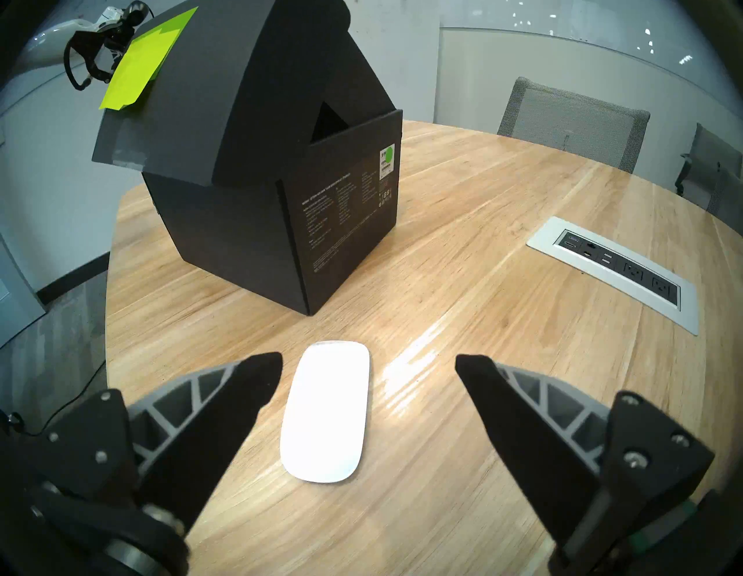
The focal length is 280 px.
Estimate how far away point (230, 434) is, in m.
0.076
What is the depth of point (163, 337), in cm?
26.1
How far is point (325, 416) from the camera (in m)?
0.191
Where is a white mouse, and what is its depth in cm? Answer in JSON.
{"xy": [323, 424], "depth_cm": 18.8}
